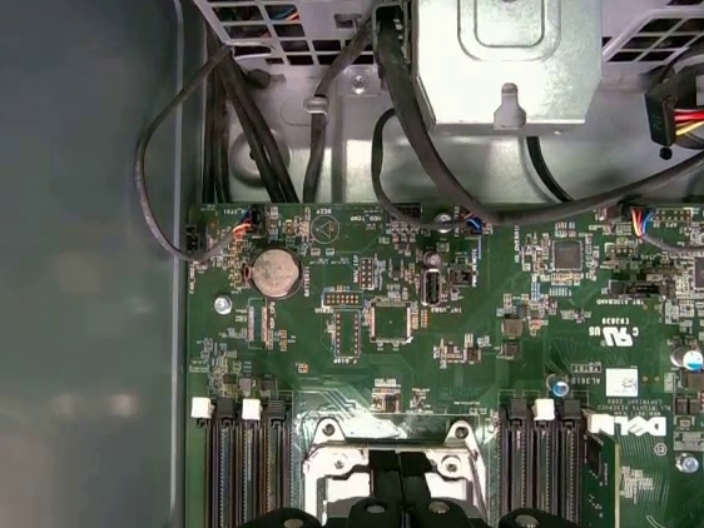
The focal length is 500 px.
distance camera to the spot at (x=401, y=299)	21.0 centimeters
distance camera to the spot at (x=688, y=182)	21.4 centimeters
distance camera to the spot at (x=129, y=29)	17.4 centimeters
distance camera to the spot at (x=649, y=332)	20.3 centimeters
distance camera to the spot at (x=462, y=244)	20.9 centimeters
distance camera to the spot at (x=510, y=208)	20.8 centimeters
